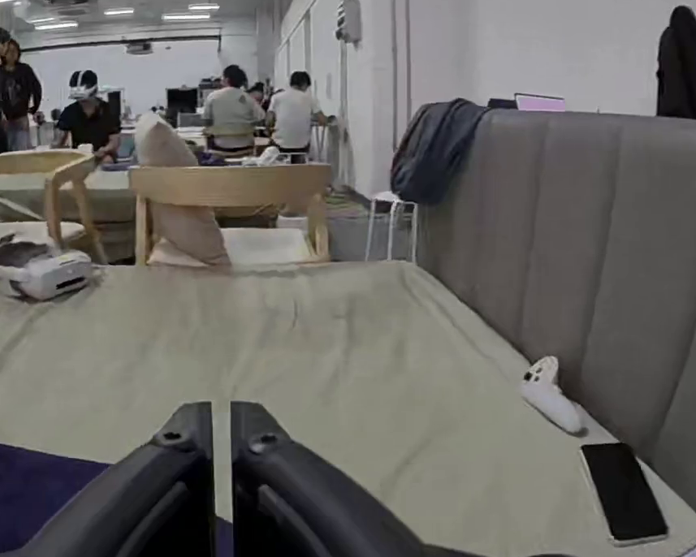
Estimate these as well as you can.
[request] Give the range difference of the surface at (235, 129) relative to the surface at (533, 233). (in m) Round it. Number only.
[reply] 3.7
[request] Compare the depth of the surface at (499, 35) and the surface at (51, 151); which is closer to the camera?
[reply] surface at (51, 151)
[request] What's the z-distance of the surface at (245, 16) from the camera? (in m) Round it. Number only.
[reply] 6.4
